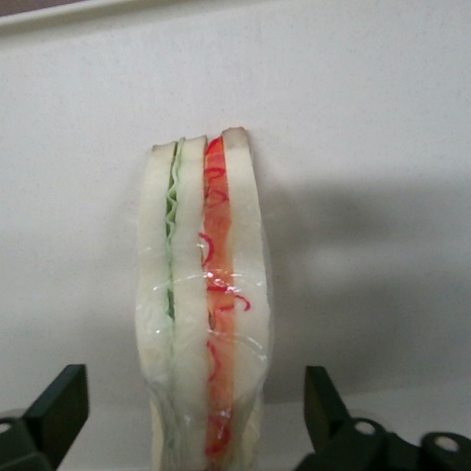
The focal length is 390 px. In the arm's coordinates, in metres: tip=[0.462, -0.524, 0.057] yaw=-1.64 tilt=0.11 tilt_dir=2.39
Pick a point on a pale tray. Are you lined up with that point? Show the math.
Pale tray: at (407, 121)
Going straight down, the gripper lands at: (199, 373)
Error right in the image ≈ 0.093 m
Error up in the image ≈ 0.102 m
Image right, in the arm's axes = (cos(yaw), sin(yaw)) = (cos(-1.64), sin(-1.64)) = (-0.069, -0.998)
Image up, in the arm's axes = (-sin(yaw), cos(yaw)) = (0.998, -0.069)
Move = error right × image right + error up × image up = 0.093 × (-0.069, -0.998) + 0.102 × (0.998, -0.069) = (0.095, -0.100) m
New position = tip + move = (0.462, -0.524) + (0.095, -0.100) = (0.557, -0.624) m
Distance to move = √(0.095² + (-0.100)²) = 0.138 m
Lined up (within 0.02 m)? 0.138 ≥ 0.02, so no
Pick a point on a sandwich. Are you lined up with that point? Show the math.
Sandwich: at (203, 304)
Going straight down, the gripper lands at: (199, 373)
Error right in the image ≈ 0.006 m
Error up in the image ≈ 0.040 m
Image right, in the arm's axes = (cos(yaw), sin(yaw)) = (cos(-1.64), sin(-1.64)) = (-0.069, -0.998)
Image up, in the arm's axes = (-sin(yaw), cos(yaw)) = (0.998, -0.069)
Move = error right × image right + error up × image up = 0.006 × (-0.069, -0.998) + 0.040 × (0.998, -0.069) = (0.040, -0.009) m
New position = tip + move = (0.462, -0.524) + (0.040, -0.009) = (0.502, -0.533) m
Distance to move = √(0.040² + (-0.009)²) = 0.041 m
Lined up (within 0.02 m)? 0.041 ≥ 0.02, so no
